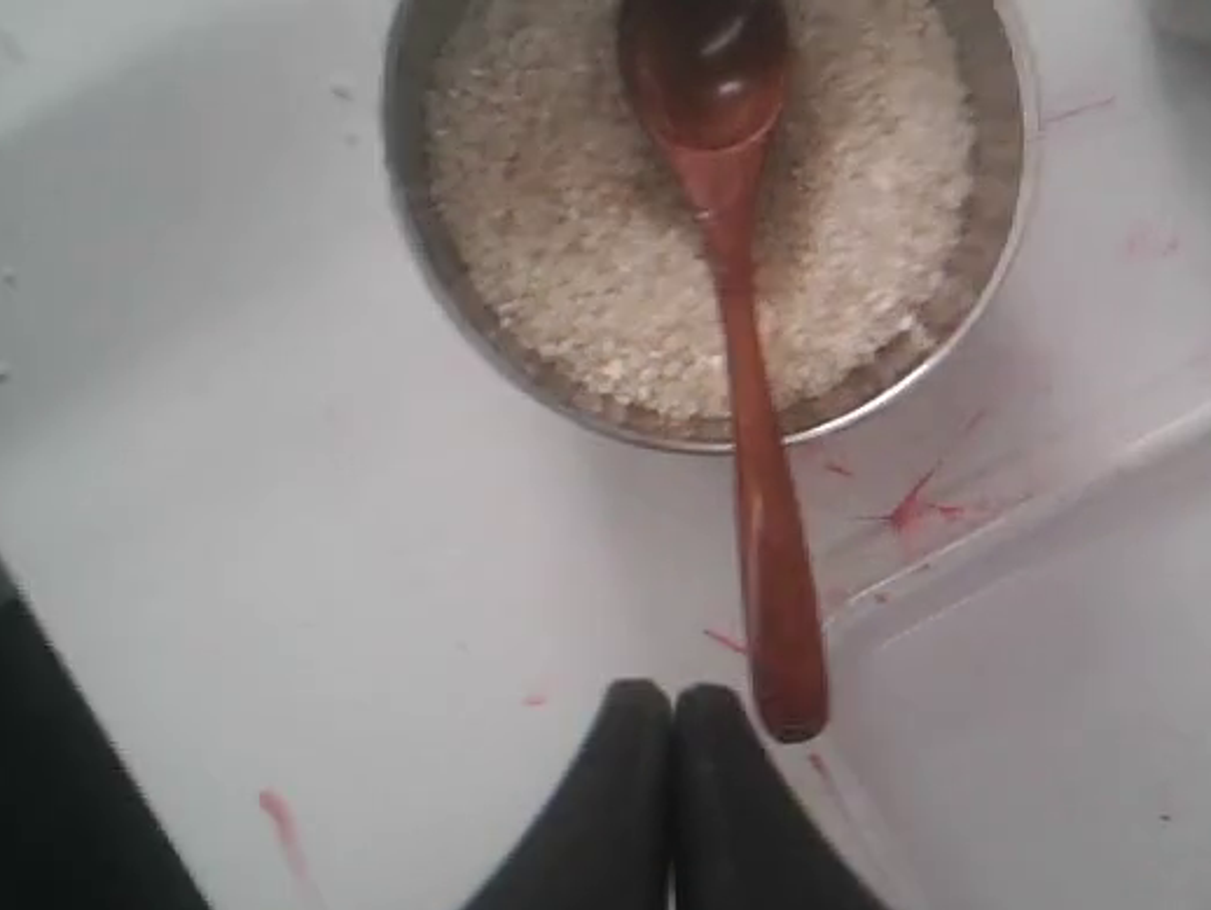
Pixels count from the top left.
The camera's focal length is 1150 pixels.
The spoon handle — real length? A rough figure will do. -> 9 cm
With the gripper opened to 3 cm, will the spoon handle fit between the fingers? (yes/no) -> Yes
